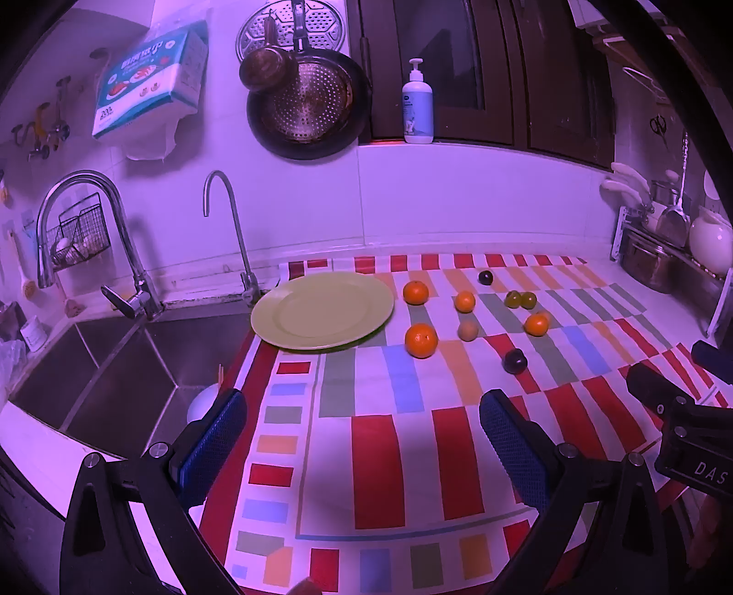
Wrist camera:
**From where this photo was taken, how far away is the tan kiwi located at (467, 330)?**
Roughly 34.7 centimetres.

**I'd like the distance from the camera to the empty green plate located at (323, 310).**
Roughly 43.7 centimetres.

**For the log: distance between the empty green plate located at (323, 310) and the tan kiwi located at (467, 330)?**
Roughly 21.9 centimetres.

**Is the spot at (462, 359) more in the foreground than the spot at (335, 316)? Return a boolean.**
True

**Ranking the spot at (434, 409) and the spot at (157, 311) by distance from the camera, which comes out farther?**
The spot at (157, 311).

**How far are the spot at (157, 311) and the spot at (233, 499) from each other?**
Roughly 51.1 centimetres.

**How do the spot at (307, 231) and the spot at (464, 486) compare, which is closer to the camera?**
The spot at (464, 486).

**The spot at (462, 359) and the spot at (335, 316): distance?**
Roughly 19.4 centimetres.

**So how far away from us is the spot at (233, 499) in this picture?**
Roughly 18.7 centimetres.

